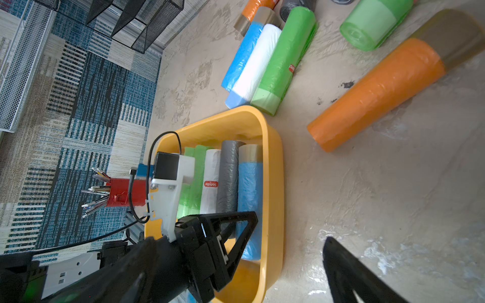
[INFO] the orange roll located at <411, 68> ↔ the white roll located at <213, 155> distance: 11 inches
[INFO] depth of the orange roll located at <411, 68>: 6 inches
